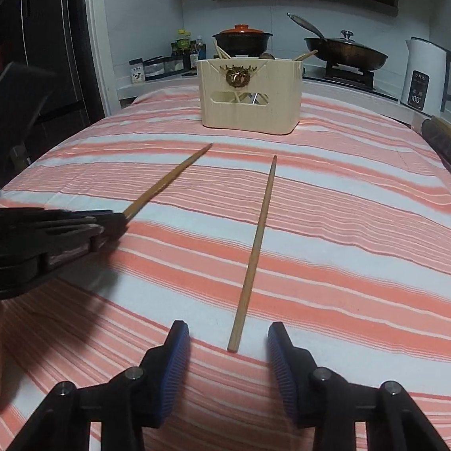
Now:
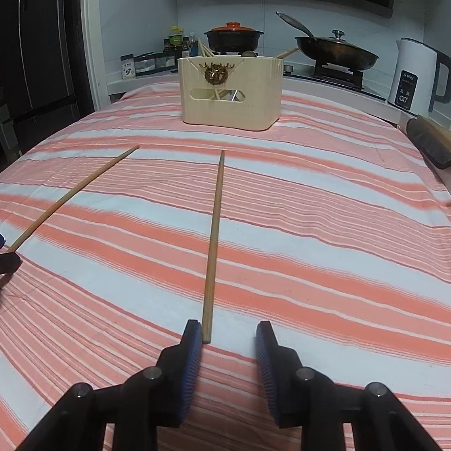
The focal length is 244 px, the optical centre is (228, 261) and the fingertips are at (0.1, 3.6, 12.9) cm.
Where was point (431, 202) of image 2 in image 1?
out of view
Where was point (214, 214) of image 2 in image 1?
[260, 223]
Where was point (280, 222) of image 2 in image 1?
[321, 230]
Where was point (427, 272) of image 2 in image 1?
out of view
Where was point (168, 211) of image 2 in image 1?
[205, 220]
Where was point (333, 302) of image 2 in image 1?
[378, 311]
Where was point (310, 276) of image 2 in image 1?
[356, 285]
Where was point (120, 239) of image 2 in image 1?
[157, 251]
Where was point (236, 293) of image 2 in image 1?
[286, 305]
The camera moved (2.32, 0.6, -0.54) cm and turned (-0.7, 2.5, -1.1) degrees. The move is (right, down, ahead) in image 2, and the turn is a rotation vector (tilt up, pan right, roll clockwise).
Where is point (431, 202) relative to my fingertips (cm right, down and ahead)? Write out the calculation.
In image 1: out of view, so can't triangulate
Depth by eye ≈ 20.2 cm
Right of the camera ≈ 23.6 cm
Down from the camera ≈ -6.9 cm
Offset = (right, down, depth) - fingertips = (23.6, -6.9, 20.2) - (0.1, 3.6, 12.9) = (23.5, -10.5, 7.3) cm
Would the fingertips close on that exact spot? no
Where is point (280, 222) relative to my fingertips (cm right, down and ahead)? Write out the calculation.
In image 1: (321, 230)
Lens distortion: too large to triangulate
Depth by eye ≈ 18.4 cm
Right of the camera ≈ 4.1 cm
Down from the camera ≈ -3.1 cm
Offset = (right, down, depth) - fingertips = (4.1, -3.1, 18.4) - (0.1, 3.6, 12.9) = (4.0, -6.7, 5.5) cm
Would the fingertips close on that exact spot? no
